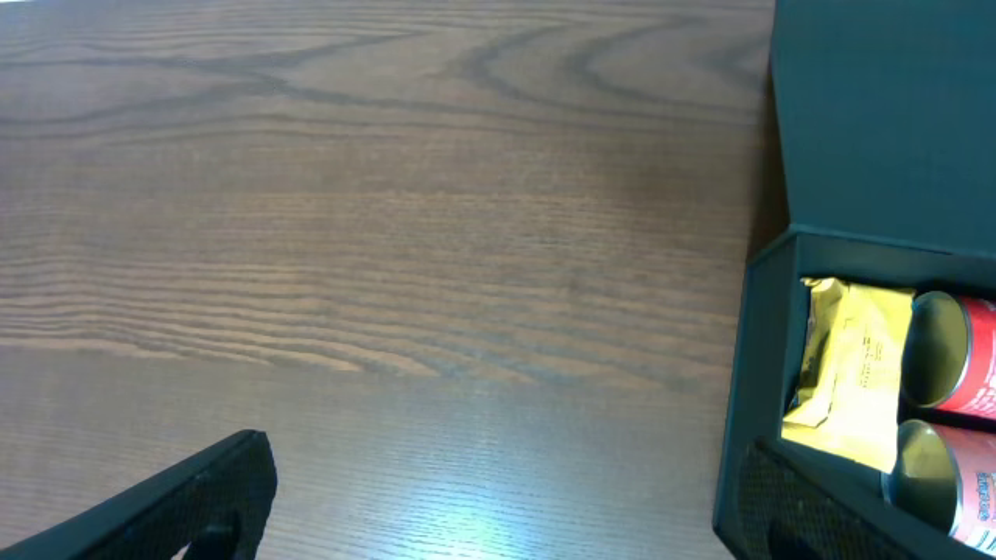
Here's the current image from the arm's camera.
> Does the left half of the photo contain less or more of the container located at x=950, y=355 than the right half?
Less
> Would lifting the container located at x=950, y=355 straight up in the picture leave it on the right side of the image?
Yes
